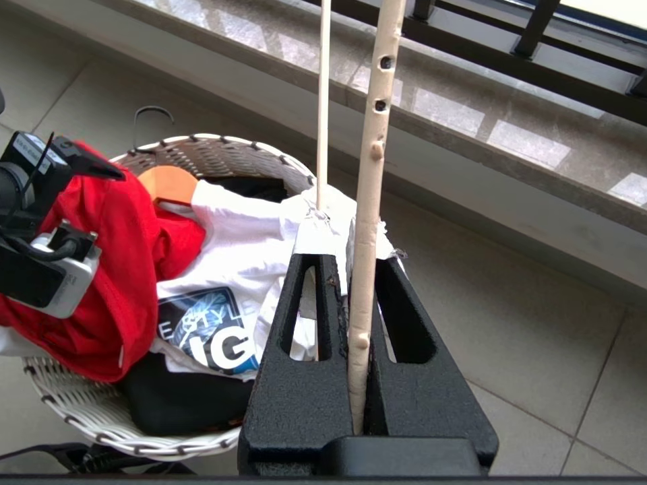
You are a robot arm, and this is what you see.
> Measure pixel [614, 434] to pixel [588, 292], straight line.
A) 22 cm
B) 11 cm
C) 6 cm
A
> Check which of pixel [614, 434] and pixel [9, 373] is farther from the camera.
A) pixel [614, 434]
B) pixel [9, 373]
B
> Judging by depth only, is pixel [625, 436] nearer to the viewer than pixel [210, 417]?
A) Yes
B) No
B
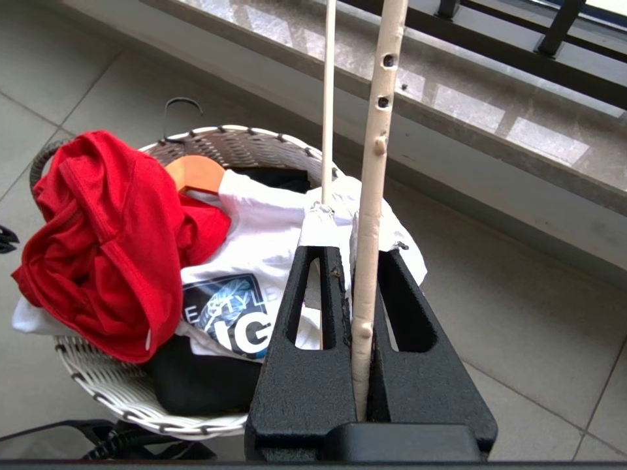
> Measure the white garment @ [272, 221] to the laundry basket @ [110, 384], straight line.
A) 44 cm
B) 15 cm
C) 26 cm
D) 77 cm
C
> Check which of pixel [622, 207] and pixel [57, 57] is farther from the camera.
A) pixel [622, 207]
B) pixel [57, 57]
B
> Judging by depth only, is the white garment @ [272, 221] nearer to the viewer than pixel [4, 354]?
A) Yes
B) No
A
